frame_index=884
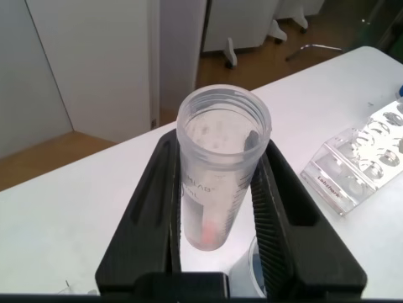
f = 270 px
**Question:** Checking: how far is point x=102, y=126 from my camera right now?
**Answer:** Around 1179 millimeters.

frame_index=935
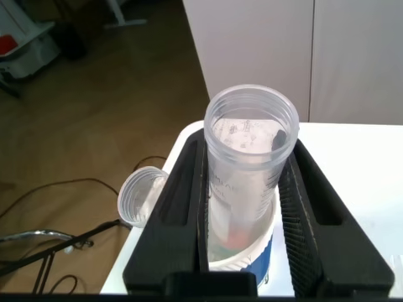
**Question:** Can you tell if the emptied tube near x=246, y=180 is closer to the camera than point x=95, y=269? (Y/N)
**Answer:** Y.

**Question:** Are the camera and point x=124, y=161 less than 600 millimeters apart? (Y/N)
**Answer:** N.

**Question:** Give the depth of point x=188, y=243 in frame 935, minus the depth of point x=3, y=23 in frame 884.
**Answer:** -719 millimeters.

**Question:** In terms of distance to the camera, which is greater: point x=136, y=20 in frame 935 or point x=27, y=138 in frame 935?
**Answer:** Point x=136, y=20 in frame 935.

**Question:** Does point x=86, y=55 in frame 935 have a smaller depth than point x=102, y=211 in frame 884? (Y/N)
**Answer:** N.

